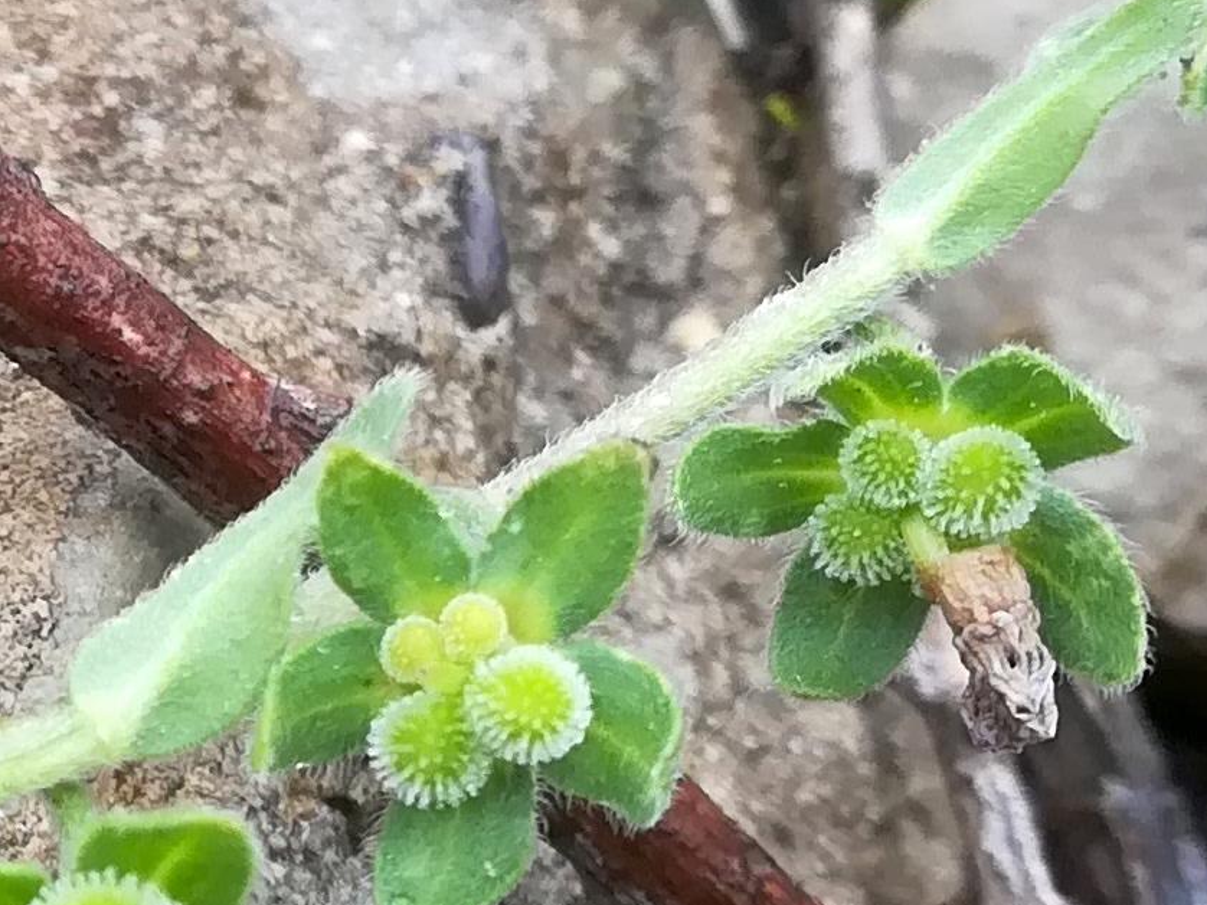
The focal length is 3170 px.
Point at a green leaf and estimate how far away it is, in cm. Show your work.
Pixel: (218, 613)
Endpoints: (107, 748), (411, 381)
Apparent size = √((411 - 107)² + (748 - 381)²) = 477 px
Physical size ≈ 1.9 cm
Distance = focal length · physical size / apparent size = 3170 · 1.9 / 477 = 12.6 cm
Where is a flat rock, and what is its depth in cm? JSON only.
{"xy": [1206, 244], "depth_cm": 19.1}
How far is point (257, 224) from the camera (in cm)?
17.9
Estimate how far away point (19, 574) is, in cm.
16.2
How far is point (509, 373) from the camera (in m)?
0.185
